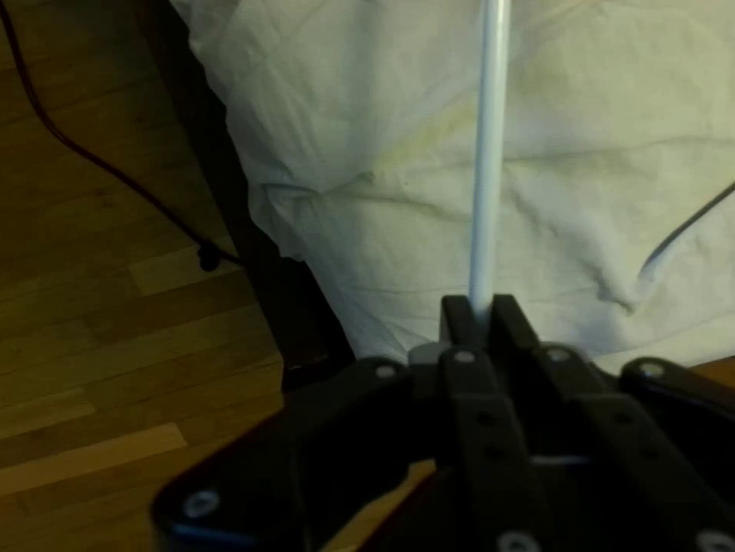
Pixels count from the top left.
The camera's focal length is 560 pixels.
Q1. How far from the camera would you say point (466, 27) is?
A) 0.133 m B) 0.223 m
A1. B

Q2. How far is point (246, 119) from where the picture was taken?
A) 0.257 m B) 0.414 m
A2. A

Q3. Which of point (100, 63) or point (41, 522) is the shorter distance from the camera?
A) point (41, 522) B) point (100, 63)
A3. B

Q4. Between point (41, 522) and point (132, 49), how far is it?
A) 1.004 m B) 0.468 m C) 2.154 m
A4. A

